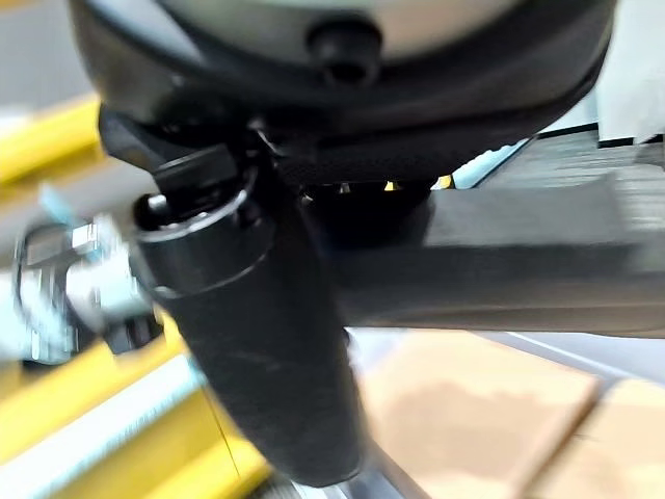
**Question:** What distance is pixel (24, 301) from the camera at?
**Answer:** Approximately 22.5 cm

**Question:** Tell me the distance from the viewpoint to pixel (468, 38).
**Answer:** Approximately 4.6 cm

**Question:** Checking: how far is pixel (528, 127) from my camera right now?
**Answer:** Approximately 6.3 cm

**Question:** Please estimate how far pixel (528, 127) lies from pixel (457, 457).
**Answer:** Approximately 45.6 cm

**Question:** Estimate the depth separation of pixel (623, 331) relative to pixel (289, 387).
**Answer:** Approximately 3.8 cm

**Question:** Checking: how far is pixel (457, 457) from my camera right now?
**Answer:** Approximately 40.0 cm

